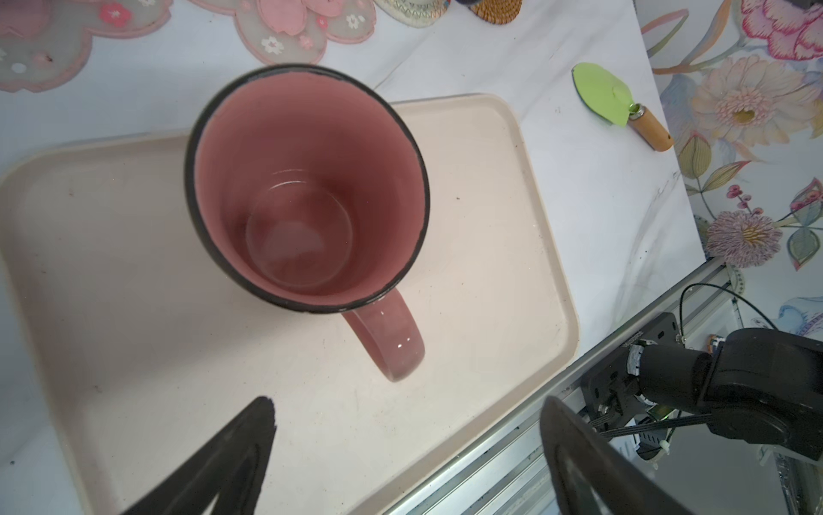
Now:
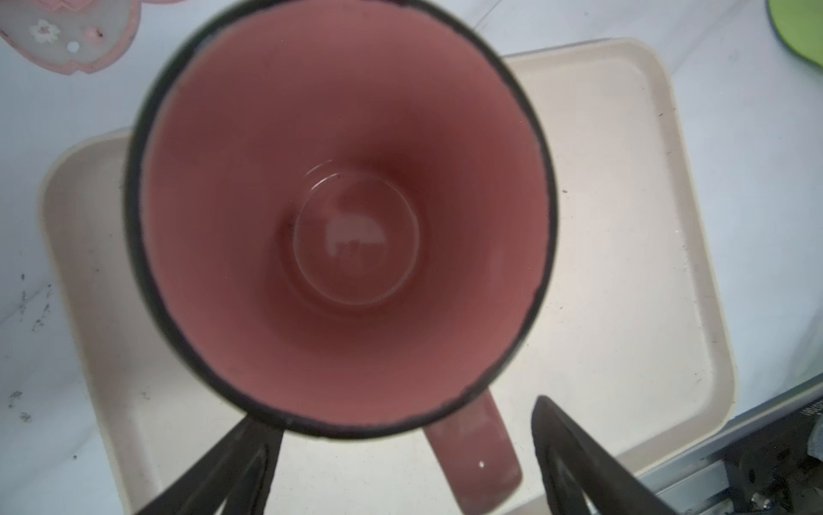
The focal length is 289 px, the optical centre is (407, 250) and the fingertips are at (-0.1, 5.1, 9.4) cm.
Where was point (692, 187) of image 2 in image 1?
[539, 195]
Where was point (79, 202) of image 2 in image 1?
[26, 207]
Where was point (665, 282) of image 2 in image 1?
[530, 261]
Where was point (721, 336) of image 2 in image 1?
[567, 296]
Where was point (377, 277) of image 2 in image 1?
[320, 264]
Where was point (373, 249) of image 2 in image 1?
[313, 250]
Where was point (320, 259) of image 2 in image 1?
[270, 254]
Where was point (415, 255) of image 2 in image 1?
[349, 245]
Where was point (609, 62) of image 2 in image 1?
[479, 109]
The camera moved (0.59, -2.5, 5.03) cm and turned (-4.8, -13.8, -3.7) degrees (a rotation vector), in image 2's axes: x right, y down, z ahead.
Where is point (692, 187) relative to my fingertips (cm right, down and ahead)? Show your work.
Same point in image 1: (539, 195)
Lens distortion: small
Corrected for the turn = (539, 195) rotated by (4.8, 13.8, 3.7) degrees = (645, 171)
Parallax in x = 645 − 692 = -47 px
Pixels from centre = 645 − 407 = 238 px
Depth = (focal length × move right − pixels from centre × move ahead) / parallax = (289 × 0.59 − 238 × 5.03) / (-47) = (170.51 − 1197.14) / (-47) = -1026.63 / (-47) = 21.8 cm
Right of the camera ≈ 21.5 cm
Down from the camera ≈ -4.5 cm
From the fingertips = (right, down, depth) − fingertips = (21.5, -4.5, 21.8) − (-0.1, 5.1, 9.4) = (21.6, -9.6, 12.4) cm
Would closing now pinch that exact spot? no
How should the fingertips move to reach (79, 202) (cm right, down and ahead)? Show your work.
Same point in image 1: (26, 207)
Lens distortion: small
Corrected for the turn = (26, 207) rotated by (4.8, 13.8, 3.7) degrees = (172, 177)
Parallax in x = 172 − 79 = 93 px
Pixels from centre = 172 − 407 = -235 px
Depth = (focal length × move right − pixels from centre × move ahead) / parallax = (289 × 0.59 − (-235) × 5.03) / 93 = (170.51 − (-1182.05)) / 93 = 1352.56 / 93 = 14.5 cm
Right of the camera ≈ -16.5 cm
Down from the camera ≈ -2.2 cm
From the fingertips = (right, down, depth) − fingertips = (-16.5, -2.2, 14.5) − (-0.1, 5.1, 9.4) = (-16.4, -7.3, 5.1) cm
Would closing now pinch that exact spot? no
